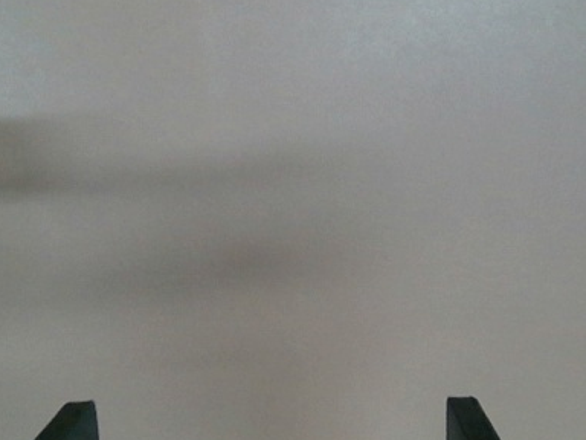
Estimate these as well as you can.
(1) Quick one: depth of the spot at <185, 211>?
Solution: Approx. 23.7 inches
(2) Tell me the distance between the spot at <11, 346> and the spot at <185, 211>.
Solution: Approx. 9.9 inches
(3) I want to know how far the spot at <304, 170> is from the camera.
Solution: Approx. 22.9 inches
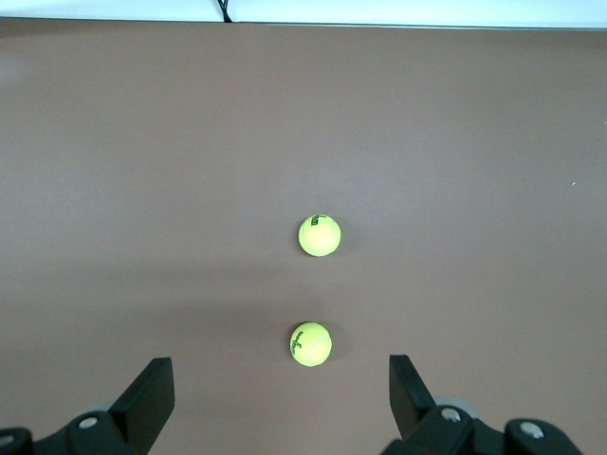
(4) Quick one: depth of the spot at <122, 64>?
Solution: Approx. 24.2 inches
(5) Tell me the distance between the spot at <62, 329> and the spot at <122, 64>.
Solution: Approx. 18.3 inches
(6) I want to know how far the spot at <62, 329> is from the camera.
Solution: Approx. 24.6 inches
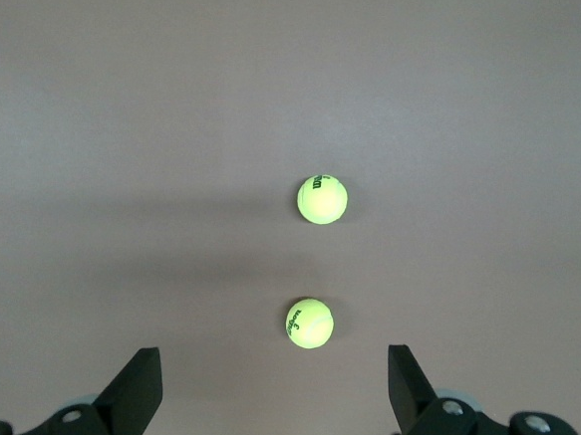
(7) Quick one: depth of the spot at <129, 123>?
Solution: Approx. 21.4 inches
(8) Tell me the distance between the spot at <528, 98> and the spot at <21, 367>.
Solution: Approx. 33.6 inches
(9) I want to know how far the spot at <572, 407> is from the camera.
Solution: Approx. 23.8 inches
